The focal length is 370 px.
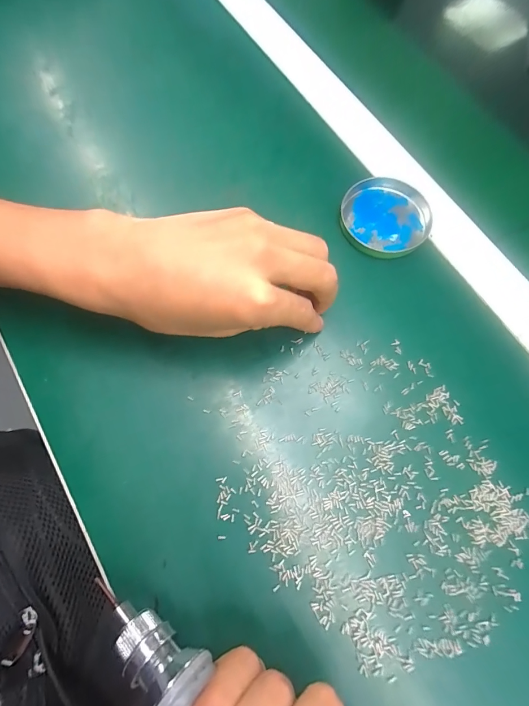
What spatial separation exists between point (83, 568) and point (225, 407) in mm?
177

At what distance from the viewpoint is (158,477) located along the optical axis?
0.721 ft

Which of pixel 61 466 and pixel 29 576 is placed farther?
pixel 29 576

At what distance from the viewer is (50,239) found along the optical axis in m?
0.191

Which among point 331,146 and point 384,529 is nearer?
point 384,529

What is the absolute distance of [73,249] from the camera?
0.190 meters

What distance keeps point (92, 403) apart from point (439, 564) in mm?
227

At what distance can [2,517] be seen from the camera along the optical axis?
261mm

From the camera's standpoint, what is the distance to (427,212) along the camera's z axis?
279 mm

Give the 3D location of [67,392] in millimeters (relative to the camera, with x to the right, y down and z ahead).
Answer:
(-125, 25, 234)

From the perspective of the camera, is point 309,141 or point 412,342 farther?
point 309,141

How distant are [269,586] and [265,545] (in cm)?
2.0

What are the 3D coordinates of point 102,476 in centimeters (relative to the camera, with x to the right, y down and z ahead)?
(-9.6, 7.3, 21.9)

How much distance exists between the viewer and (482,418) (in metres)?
0.236

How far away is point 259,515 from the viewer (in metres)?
0.214

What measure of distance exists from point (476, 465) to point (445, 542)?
0.050 m

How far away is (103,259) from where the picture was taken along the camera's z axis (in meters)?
0.187

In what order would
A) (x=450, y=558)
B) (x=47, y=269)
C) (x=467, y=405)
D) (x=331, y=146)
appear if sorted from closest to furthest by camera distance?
(x=47, y=269), (x=450, y=558), (x=467, y=405), (x=331, y=146)

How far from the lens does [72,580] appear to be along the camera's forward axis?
0.890 feet

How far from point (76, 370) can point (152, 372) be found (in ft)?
0.160

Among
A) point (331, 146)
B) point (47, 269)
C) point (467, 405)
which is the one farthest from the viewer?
point (331, 146)

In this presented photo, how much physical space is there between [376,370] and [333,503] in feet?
0.290

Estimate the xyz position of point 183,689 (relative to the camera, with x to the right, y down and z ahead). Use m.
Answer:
(-0.033, 0.136, 0.149)
